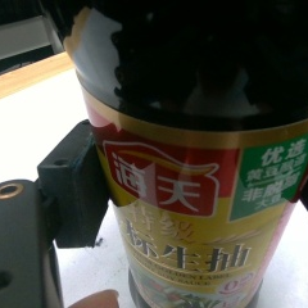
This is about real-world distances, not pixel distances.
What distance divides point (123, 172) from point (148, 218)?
0.016m

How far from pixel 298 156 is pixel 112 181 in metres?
0.051

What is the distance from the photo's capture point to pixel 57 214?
0.081 meters

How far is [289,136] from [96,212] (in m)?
0.062

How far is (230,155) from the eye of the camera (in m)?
0.059

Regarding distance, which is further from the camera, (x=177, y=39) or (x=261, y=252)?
(x=261, y=252)

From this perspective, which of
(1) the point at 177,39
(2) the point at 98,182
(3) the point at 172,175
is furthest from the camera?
(2) the point at 98,182

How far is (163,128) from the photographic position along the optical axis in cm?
5.9

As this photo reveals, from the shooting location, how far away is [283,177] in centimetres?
6.6

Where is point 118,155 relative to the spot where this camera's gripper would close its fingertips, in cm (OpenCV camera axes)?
(-2.5, 0.5, -3.5)

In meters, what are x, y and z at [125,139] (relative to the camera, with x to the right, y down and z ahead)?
(-0.006, -0.003, 0.066)

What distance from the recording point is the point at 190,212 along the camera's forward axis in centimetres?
7.1

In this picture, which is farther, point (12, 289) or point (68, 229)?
point (68, 229)

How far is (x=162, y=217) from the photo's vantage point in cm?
7.6

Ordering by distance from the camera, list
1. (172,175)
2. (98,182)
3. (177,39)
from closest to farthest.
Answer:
(177,39), (172,175), (98,182)

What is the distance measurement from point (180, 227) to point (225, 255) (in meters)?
0.019

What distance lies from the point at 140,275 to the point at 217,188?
0.058 m

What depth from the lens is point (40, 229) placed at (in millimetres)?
66

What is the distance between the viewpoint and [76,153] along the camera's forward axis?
0.277 feet

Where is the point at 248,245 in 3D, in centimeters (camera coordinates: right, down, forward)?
(2.8, 2.8, 8.1)

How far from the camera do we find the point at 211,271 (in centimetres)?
8.7

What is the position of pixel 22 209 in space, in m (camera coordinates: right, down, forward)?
(-0.031, 0.013, 0.071)

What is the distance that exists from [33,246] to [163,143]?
35mm

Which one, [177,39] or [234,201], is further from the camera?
[234,201]

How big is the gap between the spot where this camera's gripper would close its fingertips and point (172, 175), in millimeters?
44
